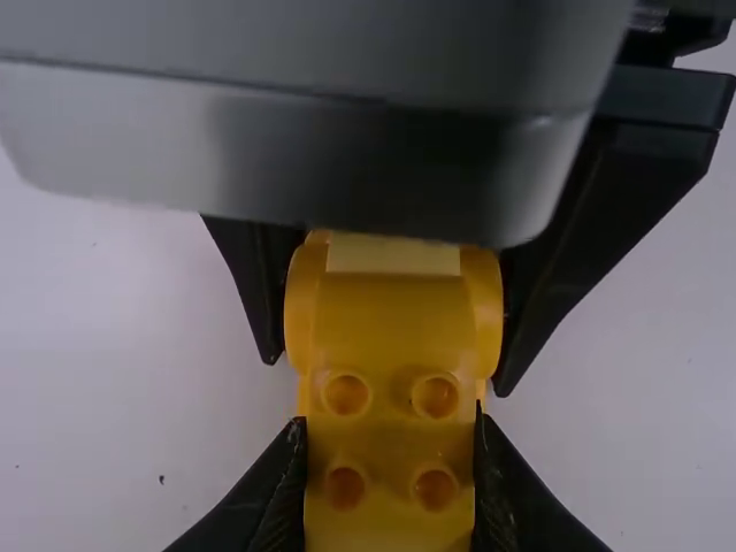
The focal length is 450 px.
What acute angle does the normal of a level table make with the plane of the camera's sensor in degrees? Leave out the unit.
84

